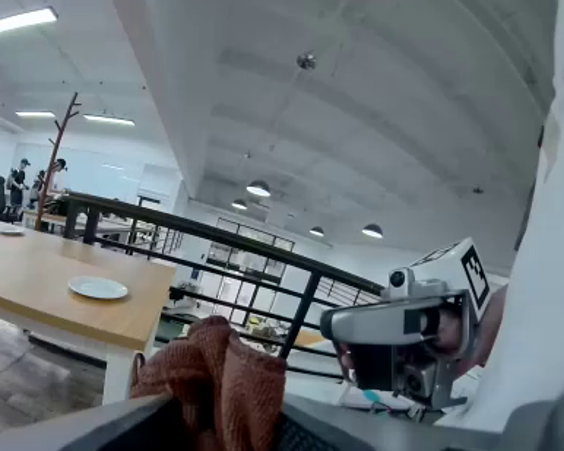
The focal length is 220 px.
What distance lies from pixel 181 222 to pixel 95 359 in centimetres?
103.1

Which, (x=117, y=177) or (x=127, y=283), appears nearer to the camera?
(x=127, y=283)

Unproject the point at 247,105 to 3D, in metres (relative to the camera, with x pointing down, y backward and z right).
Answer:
(-2.120, -3.830, -0.495)

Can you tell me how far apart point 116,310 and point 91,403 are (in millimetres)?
913

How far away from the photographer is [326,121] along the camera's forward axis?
3943 mm

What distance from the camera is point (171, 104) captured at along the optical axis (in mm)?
2354

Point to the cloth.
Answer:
(221,413)

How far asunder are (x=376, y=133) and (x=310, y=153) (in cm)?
137.6

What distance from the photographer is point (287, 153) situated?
4.95m

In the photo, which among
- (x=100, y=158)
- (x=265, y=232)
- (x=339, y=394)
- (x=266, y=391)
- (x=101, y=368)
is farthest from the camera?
(x=265, y=232)

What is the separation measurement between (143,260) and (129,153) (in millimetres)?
4936

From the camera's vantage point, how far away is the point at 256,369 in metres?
0.07

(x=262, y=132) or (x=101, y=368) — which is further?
(x=262, y=132)

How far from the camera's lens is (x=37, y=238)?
61.3 cm

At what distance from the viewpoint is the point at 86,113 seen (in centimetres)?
361.7

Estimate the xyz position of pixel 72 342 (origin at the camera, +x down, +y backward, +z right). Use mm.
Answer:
(192, -233, -362)

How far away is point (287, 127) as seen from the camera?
424.5 centimetres

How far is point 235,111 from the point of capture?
3.97 m
